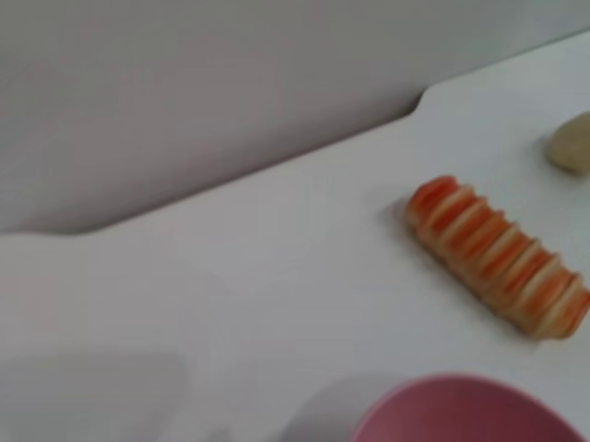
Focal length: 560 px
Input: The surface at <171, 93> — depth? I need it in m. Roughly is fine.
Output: The surface at <171, 93> sits about 0.36 meters away.
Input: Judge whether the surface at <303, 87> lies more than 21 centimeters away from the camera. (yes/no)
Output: yes
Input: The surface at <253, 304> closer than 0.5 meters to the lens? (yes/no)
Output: yes
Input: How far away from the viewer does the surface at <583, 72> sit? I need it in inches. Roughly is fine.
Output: Roughly 25 inches from the viewpoint.
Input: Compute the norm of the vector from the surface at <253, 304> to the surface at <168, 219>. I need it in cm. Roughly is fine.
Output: Just about 9 centimeters.
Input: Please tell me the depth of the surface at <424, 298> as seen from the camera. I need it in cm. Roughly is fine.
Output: Approximately 40 centimeters.
